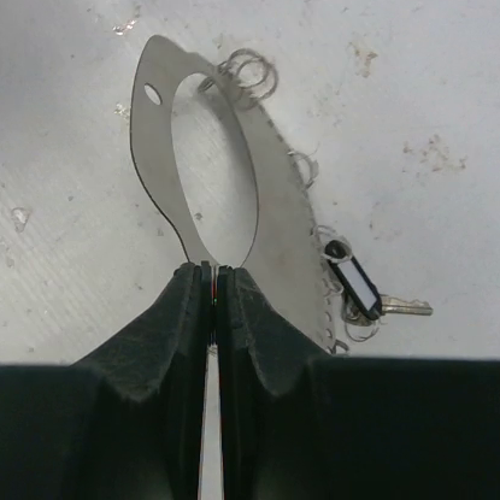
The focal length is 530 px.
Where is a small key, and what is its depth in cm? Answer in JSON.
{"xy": [394, 306], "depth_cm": 29.5}
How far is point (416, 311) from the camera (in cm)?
29.6
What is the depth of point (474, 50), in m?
0.299
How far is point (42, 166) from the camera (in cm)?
28.1
